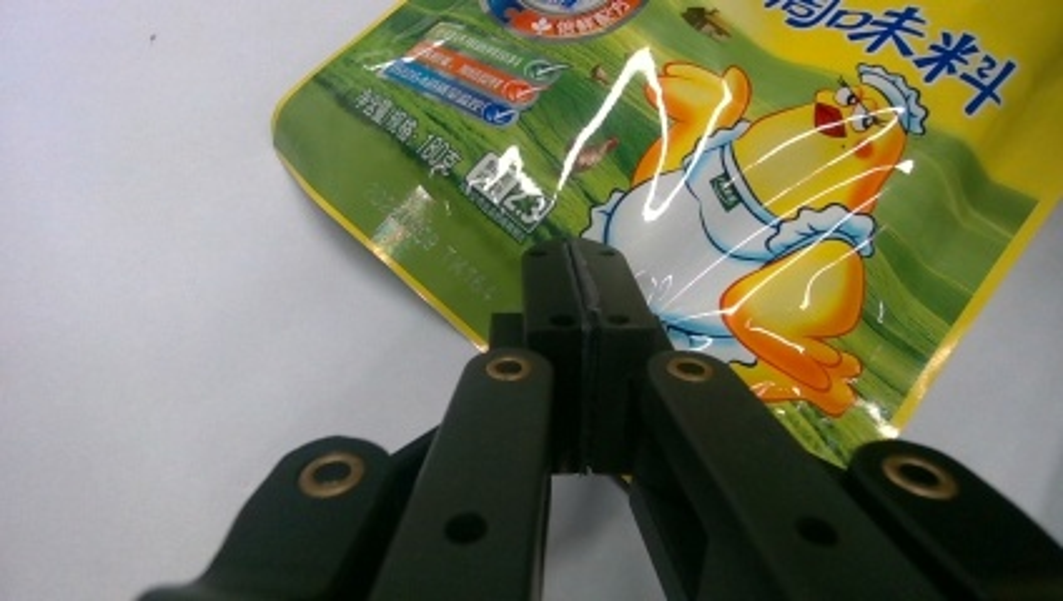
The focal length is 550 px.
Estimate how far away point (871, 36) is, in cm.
12.0
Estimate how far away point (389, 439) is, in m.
0.104
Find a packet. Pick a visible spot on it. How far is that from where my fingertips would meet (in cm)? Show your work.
Where the fingertips would meet: pixel (580, 310), depth ≈ 11.2 cm
Packet: pixel (790, 143), depth ≈ 11.0 cm
Ahead = object depth - fingertip depth = 11.0 - 11.2 = -0.2 cm
Right of the fingertips ≈ 4.3 cm
Down from the fingertips ≈ -3.4 cm
Straight-line distance = sqrt(ahead^2 + right^2 + down^2) = sqrt((-0.2)^2 + 4.3^2 + (-3.4)^2) = 5.5 cm
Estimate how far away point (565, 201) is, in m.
0.108
